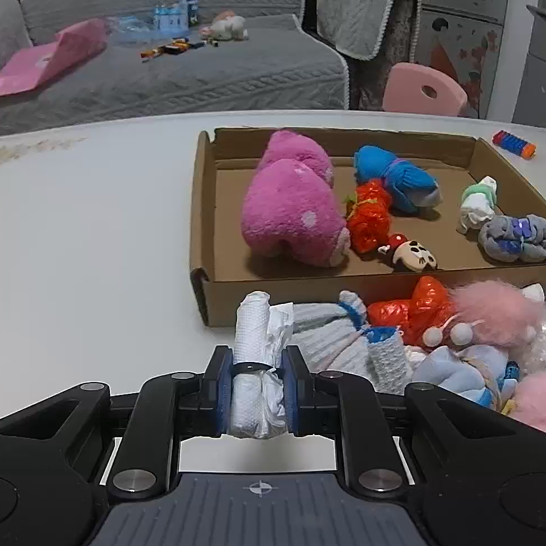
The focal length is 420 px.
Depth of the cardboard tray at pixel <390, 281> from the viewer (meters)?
Roughly 0.263 m.
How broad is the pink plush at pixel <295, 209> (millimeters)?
72 mm or so.
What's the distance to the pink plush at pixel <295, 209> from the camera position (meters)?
It's about 0.285 m away.
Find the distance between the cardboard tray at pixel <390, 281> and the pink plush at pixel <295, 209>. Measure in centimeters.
roughly 8.1 cm
